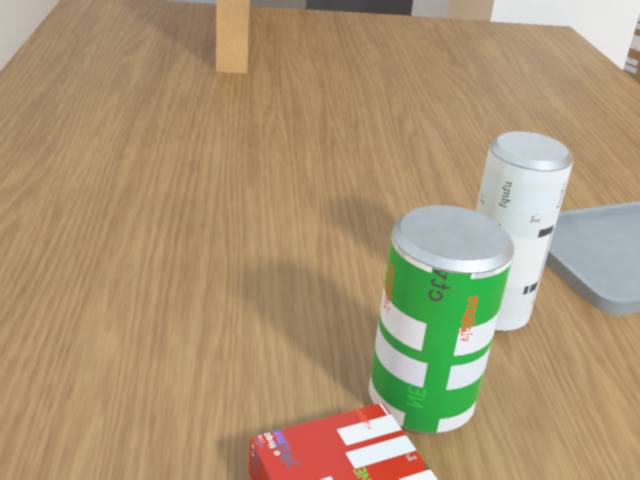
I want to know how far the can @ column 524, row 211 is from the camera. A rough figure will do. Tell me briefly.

49 cm or so.

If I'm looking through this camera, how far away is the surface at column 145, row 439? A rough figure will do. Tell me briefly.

Roughly 43 cm.

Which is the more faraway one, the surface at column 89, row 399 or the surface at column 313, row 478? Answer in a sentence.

The surface at column 89, row 399 is further.

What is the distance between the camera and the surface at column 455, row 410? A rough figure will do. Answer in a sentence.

Its depth is about 44 cm.

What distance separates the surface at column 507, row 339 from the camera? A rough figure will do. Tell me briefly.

Roughly 54 cm from the viewpoint.

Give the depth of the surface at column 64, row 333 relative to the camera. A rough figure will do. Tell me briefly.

About 50 cm.

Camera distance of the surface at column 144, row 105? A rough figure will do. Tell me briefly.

Around 84 cm.

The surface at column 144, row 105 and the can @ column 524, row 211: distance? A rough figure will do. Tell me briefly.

Around 50 cm, point to point.

